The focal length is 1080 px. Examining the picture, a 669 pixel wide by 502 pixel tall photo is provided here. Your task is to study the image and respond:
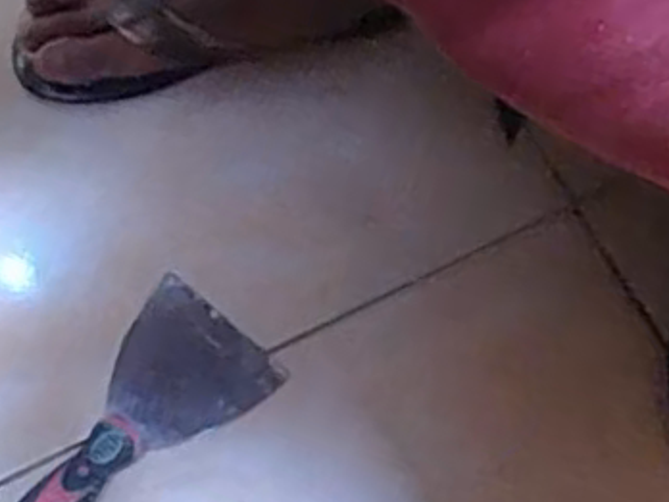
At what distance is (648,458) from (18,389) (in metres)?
0.37

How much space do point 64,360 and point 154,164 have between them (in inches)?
5.30

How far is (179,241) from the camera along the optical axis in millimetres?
664

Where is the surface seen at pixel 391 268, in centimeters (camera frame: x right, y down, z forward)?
(3.5, 1.1, 67.5)

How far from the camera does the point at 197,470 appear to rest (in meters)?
0.62

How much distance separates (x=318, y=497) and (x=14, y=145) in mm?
293

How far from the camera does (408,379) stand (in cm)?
65.6

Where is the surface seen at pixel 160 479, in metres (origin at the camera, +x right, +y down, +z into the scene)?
(-0.101, 0.133, 0.620)

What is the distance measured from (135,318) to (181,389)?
52mm

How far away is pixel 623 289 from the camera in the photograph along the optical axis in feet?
2.20

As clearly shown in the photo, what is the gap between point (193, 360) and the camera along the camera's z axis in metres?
0.64

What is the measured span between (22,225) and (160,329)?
0.11 metres

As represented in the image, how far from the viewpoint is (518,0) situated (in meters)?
0.28

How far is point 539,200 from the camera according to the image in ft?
2.24

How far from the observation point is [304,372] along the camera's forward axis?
65.1cm

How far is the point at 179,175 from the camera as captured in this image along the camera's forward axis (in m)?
0.68

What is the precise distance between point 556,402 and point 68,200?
32.3 cm

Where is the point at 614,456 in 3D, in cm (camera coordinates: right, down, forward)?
(16.1, 11.9, 64.1)
